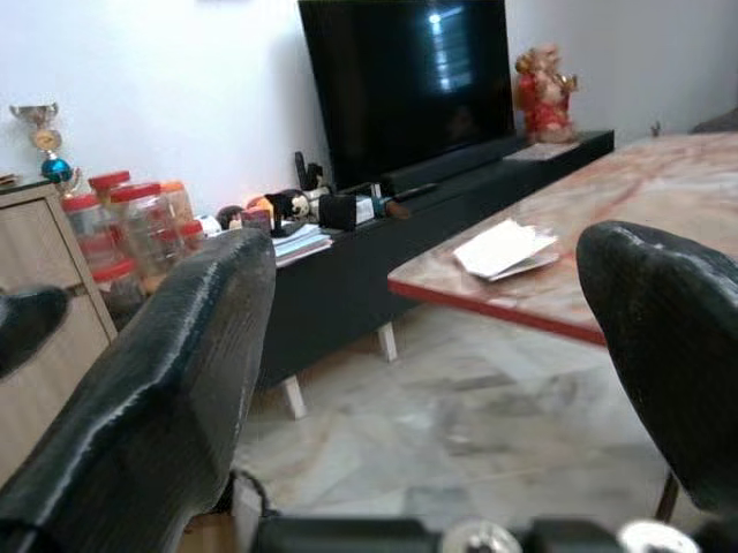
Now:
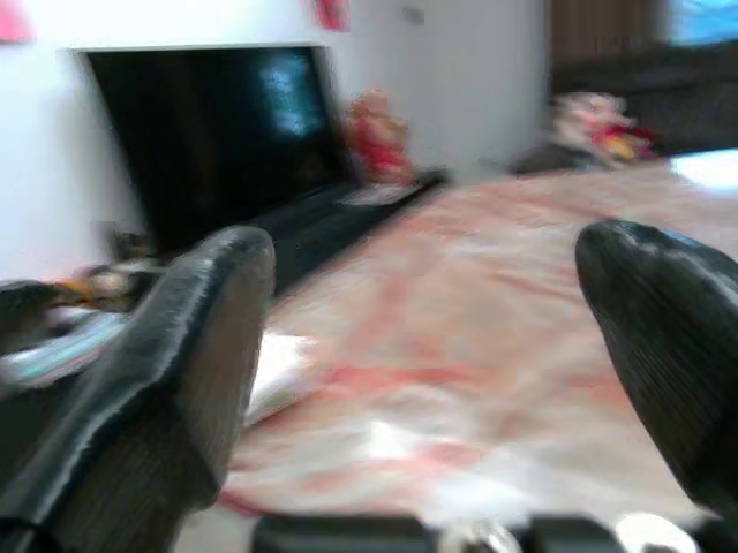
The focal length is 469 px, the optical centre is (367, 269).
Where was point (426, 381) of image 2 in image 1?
hidden
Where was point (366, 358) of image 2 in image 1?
hidden
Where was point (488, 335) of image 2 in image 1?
[705, 240]
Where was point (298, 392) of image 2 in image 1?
[542, 258]
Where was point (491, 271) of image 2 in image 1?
[700, 199]
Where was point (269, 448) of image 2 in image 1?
[524, 290]
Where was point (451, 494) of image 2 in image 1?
hidden
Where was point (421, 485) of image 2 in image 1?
hidden
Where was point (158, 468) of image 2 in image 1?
on the gripper
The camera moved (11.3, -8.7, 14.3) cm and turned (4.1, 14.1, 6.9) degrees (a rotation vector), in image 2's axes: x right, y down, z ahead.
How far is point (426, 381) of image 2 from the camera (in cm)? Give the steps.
Match in image 1: hidden, so can't triangulate
Depth by eye ≈ 37.3 cm
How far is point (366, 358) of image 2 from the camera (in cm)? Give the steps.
Match in image 1: hidden, so can't triangulate
Depth by eye ≈ 42.7 cm
